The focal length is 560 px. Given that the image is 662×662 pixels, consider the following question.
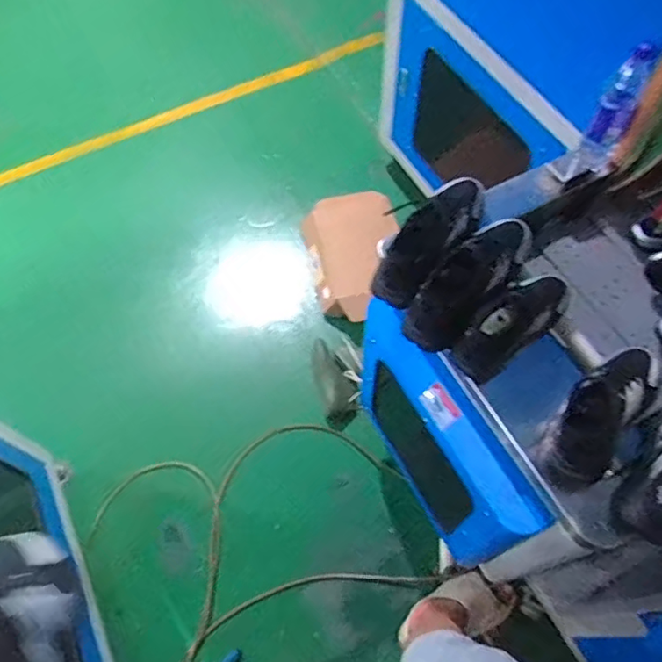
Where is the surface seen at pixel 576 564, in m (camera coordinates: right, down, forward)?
(0.511, 0.488, 1.183)

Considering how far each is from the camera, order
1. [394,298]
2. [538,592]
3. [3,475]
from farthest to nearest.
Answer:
[538,592] > [3,475] > [394,298]

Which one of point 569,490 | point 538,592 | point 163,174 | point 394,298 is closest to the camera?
point 569,490

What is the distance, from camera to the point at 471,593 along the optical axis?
1.410 m

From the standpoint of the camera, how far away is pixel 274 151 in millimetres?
2070

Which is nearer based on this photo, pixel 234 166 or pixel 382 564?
pixel 382 564

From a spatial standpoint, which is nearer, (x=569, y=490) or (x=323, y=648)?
(x=569, y=490)

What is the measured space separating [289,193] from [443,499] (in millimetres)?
1311

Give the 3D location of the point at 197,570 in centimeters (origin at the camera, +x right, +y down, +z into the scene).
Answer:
(-34.5, 61.6, 144.2)

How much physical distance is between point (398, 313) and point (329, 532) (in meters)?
0.748

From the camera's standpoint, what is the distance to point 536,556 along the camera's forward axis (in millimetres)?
1194

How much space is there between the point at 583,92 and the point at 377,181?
1.113 metres

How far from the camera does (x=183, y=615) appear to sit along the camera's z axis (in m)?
1.401

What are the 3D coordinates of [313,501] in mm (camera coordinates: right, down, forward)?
(-46, 449, 1479)

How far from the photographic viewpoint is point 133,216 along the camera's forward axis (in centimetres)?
193.4

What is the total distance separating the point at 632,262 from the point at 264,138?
4.606 ft

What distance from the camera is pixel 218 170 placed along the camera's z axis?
1966mm

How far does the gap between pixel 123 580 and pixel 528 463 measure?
42.37 inches

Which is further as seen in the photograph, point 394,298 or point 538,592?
point 538,592

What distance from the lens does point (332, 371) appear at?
1642 millimetres

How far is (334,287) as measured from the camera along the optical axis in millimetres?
1811

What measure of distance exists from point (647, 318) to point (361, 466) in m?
0.773

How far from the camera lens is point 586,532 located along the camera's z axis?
0.792 m
